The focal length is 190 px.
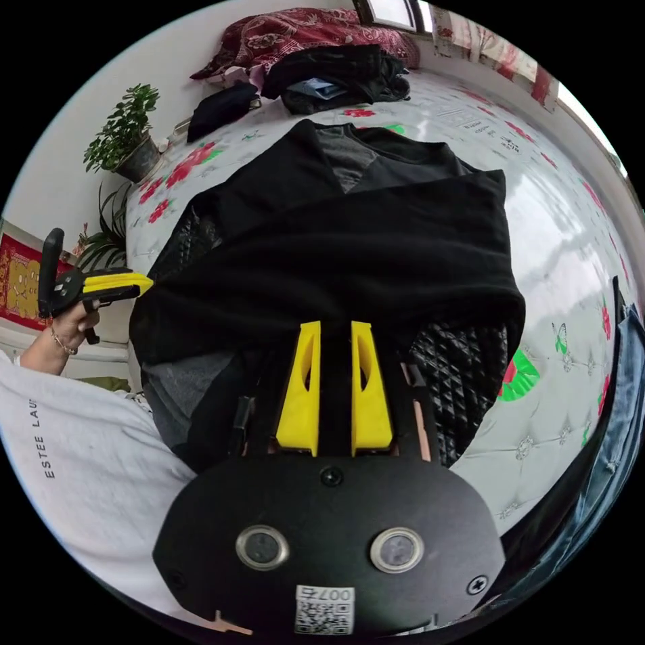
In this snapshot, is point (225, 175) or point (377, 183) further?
point (225, 175)

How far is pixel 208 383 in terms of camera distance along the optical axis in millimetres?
228

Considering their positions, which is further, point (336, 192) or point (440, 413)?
point (336, 192)

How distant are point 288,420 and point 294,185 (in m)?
0.322

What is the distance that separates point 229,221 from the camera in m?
0.272

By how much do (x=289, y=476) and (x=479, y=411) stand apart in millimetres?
226

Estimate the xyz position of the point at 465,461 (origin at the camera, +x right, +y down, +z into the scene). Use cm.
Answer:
(18.5, 17.8, 16.0)

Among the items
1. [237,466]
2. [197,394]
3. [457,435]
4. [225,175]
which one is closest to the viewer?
[237,466]

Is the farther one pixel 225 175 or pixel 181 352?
pixel 225 175

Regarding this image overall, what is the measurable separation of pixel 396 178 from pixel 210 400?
17.26 inches

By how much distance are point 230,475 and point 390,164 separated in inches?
16.28

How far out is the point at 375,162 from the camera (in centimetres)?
26.0

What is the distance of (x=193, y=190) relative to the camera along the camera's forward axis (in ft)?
1.245

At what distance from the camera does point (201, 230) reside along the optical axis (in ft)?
0.967

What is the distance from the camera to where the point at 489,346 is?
167 millimetres

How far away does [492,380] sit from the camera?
15.6cm

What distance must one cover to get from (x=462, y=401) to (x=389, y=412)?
175 mm

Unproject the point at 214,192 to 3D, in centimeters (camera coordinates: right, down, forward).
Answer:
(-21.1, -25.6, 28.8)

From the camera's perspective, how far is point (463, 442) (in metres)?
0.155

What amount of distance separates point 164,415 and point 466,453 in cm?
45.1

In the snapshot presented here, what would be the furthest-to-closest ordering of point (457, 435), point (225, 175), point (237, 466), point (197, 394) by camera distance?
point (225, 175) → point (197, 394) → point (457, 435) → point (237, 466)

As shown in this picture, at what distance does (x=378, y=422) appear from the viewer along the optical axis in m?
0.062

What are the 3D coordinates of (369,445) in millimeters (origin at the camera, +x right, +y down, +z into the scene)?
(16, 42, 56)
